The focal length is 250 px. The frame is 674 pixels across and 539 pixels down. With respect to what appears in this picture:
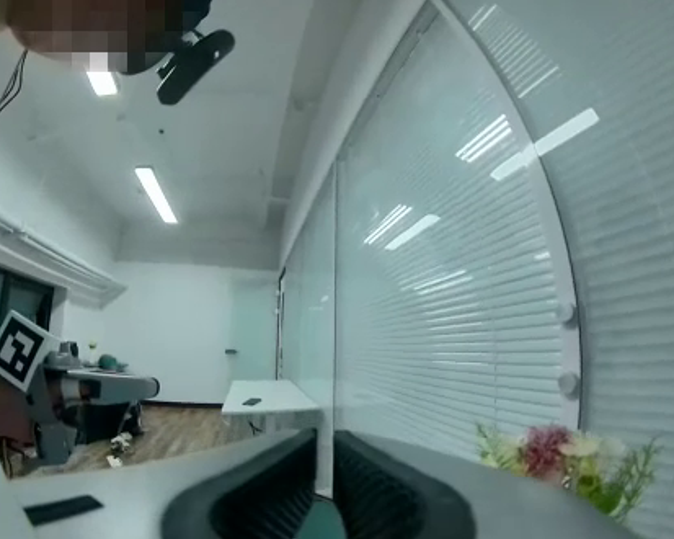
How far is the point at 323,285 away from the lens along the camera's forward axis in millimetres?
1664

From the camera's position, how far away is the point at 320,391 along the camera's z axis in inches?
58.32

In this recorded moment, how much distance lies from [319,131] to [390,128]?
1.586m

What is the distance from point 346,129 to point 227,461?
5.628 ft

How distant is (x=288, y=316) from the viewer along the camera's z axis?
318.4 cm

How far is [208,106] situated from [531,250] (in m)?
3.083

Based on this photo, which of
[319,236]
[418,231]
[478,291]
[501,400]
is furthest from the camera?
[319,236]

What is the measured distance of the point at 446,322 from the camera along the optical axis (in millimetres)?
584

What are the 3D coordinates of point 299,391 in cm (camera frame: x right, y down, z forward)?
(-32.2, 104.3, 192.5)

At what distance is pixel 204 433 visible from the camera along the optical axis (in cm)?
250.1

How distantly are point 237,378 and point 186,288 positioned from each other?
1.891 m

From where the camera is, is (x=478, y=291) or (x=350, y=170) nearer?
(x=478, y=291)

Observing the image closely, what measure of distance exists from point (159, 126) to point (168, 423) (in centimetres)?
389.6

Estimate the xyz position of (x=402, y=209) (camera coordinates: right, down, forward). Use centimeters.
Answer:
(22.8, -21.1, 85.1)

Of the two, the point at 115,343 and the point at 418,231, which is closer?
the point at 418,231

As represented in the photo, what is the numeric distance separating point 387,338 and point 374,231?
0.455 m

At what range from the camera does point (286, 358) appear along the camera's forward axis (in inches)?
119.43

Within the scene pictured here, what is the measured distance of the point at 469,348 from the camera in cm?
50.2

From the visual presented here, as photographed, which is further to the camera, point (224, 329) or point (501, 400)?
point (224, 329)

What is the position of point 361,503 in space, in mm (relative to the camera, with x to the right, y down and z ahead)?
(10, 83, 64)

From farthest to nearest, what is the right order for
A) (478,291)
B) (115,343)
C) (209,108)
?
(115,343), (209,108), (478,291)

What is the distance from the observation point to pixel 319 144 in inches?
87.53

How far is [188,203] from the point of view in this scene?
384.6 cm
